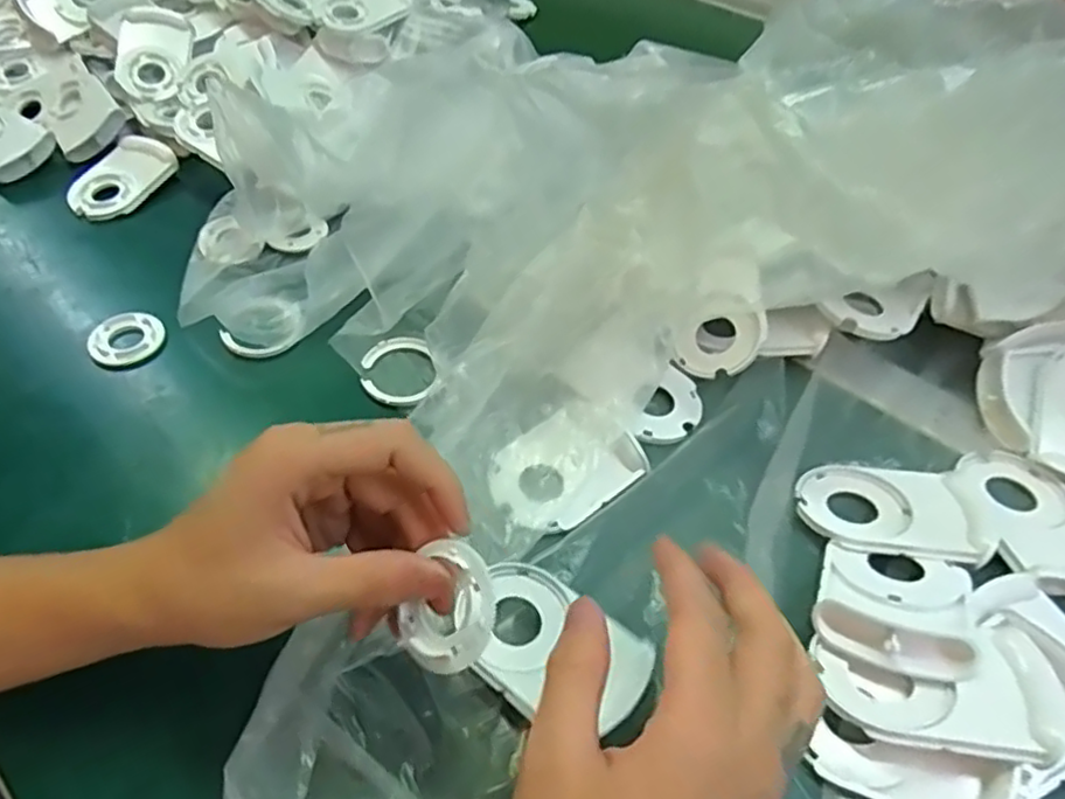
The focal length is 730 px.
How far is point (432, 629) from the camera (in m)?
0.25
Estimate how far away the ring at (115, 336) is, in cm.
44.9
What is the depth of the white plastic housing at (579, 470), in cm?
37.3
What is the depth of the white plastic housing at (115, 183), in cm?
55.6
